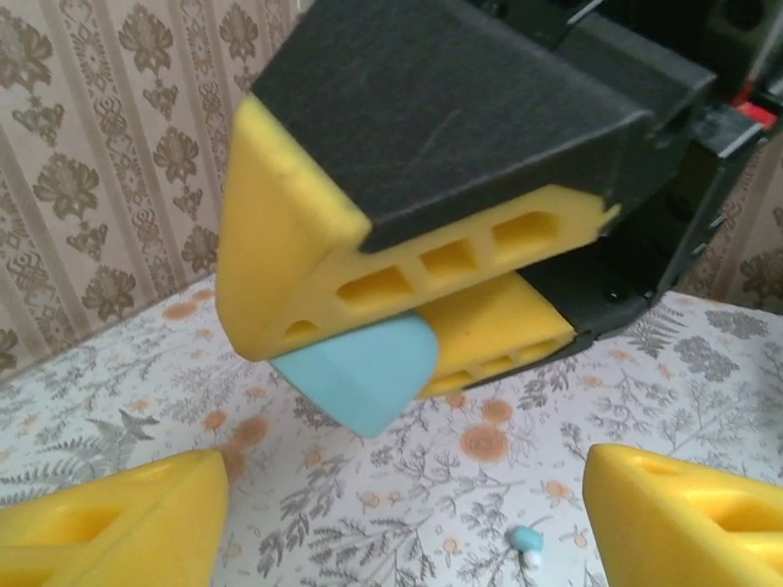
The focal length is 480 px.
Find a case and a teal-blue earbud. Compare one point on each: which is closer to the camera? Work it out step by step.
Case: at (363, 377), depth ≈ 8.2 cm
Teal-blue earbud: at (526, 538), depth ≈ 31.3 cm
Compare the depths: 8.2 < 31.3
Closer: case
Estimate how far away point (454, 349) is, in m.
0.118
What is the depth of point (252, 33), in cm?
67.4
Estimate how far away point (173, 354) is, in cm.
51.6
